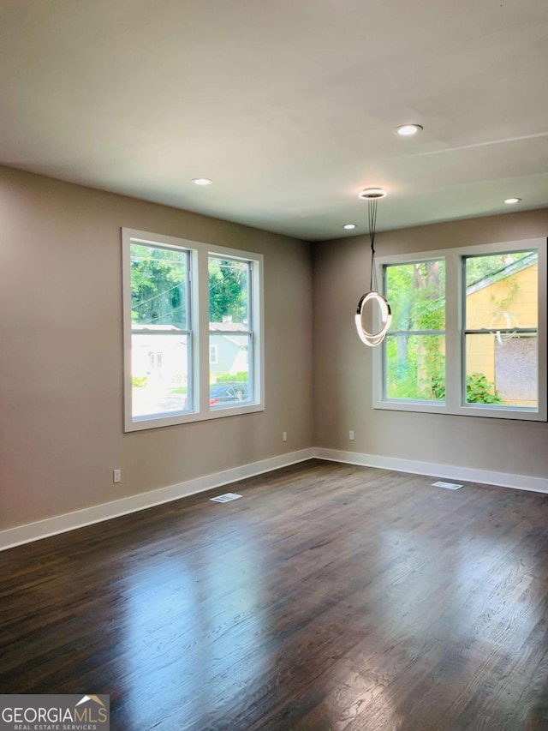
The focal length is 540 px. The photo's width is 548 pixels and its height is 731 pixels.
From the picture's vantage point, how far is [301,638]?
2660 mm

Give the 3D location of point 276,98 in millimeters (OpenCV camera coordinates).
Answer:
(15, -1374, 2775)

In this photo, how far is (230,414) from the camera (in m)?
5.78

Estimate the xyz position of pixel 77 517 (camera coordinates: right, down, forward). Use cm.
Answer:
(-158, 122, 432)

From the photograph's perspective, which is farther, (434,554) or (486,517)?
(486,517)

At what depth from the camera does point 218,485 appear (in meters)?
5.59

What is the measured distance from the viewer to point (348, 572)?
3.44m

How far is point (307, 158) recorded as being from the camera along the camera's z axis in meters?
3.74

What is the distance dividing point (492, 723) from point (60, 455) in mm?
3383

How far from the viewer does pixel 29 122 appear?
305cm

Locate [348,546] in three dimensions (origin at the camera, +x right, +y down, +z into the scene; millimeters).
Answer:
(537, 1309, 3898)

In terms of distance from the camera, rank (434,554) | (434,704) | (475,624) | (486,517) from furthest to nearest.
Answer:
(486,517) > (434,554) > (475,624) > (434,704)

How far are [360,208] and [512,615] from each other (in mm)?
3702

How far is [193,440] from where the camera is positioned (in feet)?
17.5

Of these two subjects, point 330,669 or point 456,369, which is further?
point 456,369

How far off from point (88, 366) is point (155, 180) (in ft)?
5.20

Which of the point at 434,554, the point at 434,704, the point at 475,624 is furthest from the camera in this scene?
the point at 434,554

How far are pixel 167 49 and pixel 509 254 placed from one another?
436 cm

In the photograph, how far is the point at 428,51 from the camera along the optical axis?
92.0 inches

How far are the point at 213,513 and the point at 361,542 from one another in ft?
4.44

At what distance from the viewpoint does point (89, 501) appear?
14.5ft

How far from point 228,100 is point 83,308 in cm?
225

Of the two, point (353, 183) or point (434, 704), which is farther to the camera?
point (353, 183)
